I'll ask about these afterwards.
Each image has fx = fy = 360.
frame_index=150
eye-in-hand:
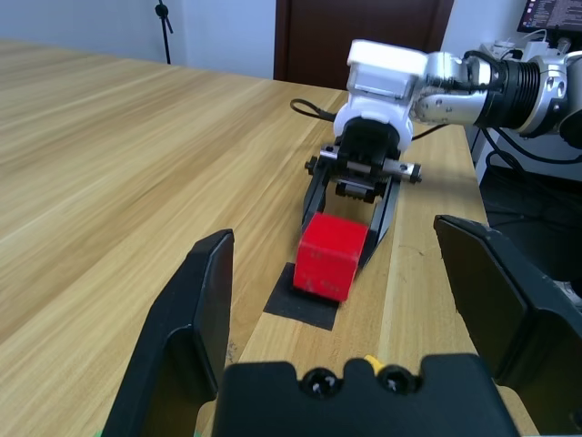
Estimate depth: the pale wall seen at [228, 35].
approx. 1.88 m
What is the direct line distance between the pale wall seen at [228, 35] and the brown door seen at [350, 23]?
approx. 0.64 m
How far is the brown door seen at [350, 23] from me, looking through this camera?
approx. 1.72 m
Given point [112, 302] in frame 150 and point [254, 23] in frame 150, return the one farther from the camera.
point [254, 23] in frame 150
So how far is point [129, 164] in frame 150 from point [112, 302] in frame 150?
approx. 0.21 m
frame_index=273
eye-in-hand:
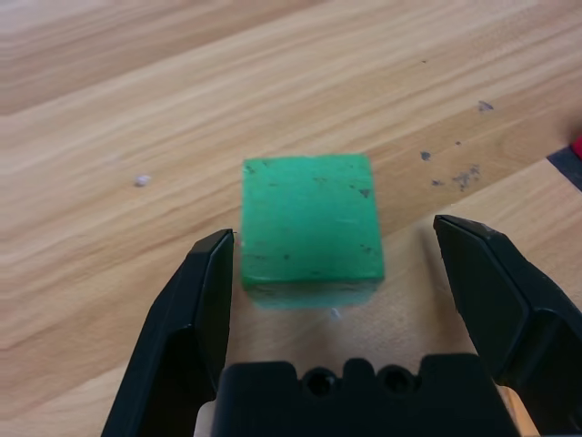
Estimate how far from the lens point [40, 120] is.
approx. 0.17 m
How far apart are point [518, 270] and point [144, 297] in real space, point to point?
approx. 0.12 m
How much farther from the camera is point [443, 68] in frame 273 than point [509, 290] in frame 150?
0.10 m
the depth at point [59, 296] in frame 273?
approx. 0.14 m
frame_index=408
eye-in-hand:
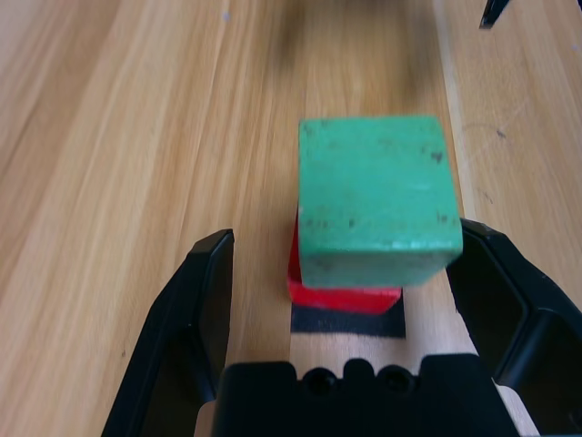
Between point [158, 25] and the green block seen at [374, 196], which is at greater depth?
point [158, 25]
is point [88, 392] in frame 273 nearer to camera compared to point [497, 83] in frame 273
yes
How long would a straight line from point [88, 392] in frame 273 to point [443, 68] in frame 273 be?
approx. 0.21 m
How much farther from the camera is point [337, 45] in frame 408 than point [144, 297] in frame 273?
0.09 m
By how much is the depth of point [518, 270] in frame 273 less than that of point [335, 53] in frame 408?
0.14 m
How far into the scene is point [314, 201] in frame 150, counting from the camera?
approx. 0.29 m
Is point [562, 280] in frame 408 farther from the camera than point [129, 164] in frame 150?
no
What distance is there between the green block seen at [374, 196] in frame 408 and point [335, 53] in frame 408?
approx. 0.16 m
